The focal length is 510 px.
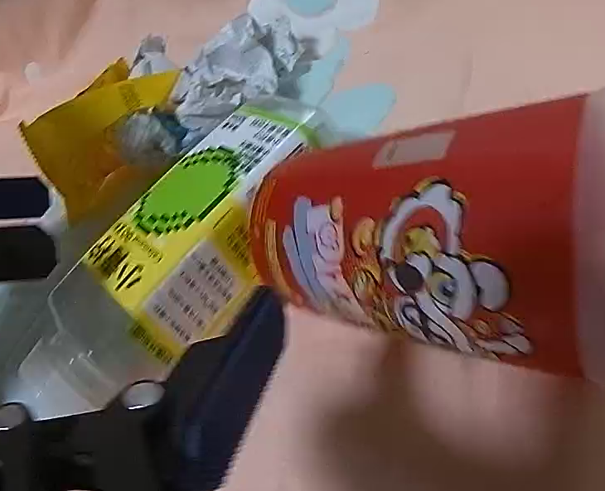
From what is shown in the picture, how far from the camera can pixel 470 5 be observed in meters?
0.27

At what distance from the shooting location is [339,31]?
324 mm

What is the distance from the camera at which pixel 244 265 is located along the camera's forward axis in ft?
0.63

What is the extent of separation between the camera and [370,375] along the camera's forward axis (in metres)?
0.17

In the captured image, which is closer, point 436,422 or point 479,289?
point 479,289

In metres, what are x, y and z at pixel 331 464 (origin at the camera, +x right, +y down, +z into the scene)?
(0.005, 0.070, 0.154)

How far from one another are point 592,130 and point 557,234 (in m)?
0.02

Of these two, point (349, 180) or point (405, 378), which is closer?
point (349, 180)

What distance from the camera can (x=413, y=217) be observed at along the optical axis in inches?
4.23

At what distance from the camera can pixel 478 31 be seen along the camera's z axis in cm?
25.9

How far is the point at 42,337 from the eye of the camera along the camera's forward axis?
18.0cm

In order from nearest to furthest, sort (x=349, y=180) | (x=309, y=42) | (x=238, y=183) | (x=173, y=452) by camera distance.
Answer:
(x=173, y=452) → (x=349, y=180) → (x=238, y=183) → (x=309, y=42)

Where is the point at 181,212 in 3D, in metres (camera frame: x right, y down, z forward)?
(-0.046, -0.011, 0.189)

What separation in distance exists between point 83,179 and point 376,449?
207 mm

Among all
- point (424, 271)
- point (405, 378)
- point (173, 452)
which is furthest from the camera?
point (405, 378)

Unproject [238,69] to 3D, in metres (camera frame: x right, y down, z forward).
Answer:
(-0.040, -0.097, 0.278)

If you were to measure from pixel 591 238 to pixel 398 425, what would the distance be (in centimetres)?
9.9

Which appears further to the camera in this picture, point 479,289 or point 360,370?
point 360,370

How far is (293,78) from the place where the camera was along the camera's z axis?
1.013 feet

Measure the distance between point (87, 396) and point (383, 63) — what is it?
0.782 feet

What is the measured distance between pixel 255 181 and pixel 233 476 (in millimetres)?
106

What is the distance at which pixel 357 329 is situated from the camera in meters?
0.18

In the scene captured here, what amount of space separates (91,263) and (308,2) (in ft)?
0.79
